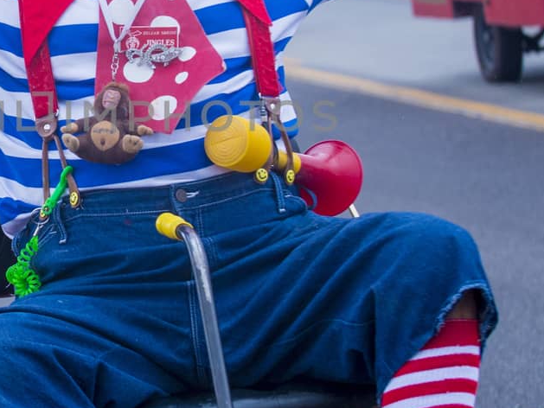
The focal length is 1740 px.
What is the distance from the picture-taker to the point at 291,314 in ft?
10.4

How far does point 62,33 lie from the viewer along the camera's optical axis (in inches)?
129

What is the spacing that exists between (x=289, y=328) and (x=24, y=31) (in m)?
0.75

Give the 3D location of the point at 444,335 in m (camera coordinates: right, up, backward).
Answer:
(0.29, -0.22, -3.02)

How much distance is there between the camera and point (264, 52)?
339cm

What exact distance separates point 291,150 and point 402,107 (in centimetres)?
774

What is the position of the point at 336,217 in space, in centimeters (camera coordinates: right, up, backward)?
(13, -3, -362)

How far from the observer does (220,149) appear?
319 centimetres

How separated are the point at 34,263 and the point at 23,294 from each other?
0.28 feet

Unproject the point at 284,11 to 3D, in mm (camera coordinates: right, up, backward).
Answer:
(26, 381, -3447)

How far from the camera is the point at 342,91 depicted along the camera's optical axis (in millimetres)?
12215

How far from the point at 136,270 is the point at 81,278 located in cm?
10

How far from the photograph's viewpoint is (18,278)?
3.36 meters

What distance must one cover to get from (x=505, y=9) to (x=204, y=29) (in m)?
8.14

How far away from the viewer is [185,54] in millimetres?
3323

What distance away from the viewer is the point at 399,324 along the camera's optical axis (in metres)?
3.01

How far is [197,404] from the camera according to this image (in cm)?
311

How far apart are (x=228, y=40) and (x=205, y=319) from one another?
28.3 inches
